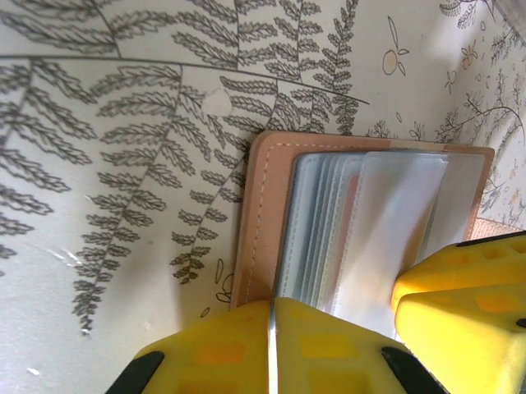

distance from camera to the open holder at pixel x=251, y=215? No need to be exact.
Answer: Around 8 cm.
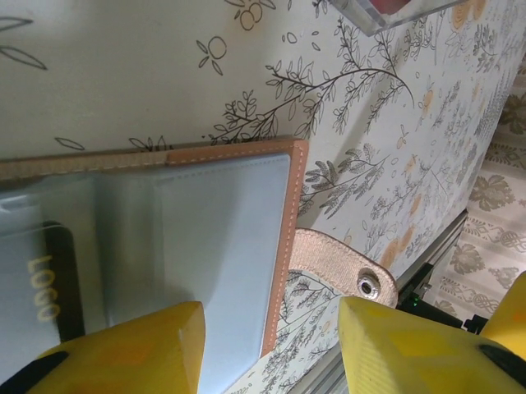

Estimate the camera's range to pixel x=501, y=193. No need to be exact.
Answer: Around 55 cm.
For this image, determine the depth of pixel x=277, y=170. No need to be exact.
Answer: Around 11 cm.
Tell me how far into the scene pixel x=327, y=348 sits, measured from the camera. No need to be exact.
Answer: Around 25 cm.
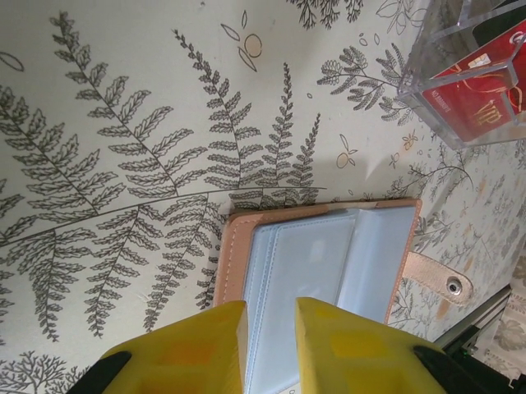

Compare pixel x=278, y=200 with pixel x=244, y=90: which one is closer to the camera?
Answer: Pixel x=244, y=90.
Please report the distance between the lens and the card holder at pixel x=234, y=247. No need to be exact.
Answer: Around 12 cm.
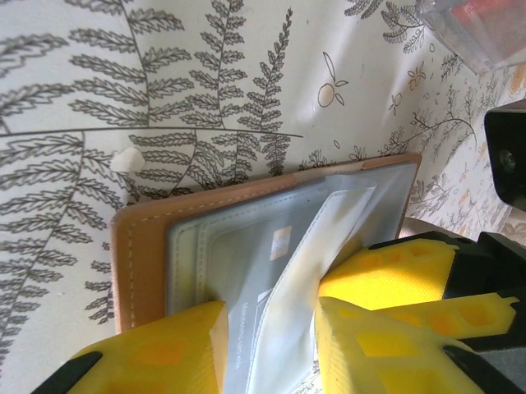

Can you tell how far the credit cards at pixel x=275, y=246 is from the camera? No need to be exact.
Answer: Around 11 cm.
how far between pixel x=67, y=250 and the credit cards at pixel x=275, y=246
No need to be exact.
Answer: Around 6 cm.
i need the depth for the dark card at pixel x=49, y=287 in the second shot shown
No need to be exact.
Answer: Around 6 cm.
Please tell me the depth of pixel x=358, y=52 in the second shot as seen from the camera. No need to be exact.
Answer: Around 14 cm.
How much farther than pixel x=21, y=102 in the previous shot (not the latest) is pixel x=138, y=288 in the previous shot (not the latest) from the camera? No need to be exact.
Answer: Around 3 cm.
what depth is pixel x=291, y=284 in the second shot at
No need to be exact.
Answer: Around 16 cm.
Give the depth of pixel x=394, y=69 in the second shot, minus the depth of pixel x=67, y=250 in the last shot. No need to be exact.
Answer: 10 cm.
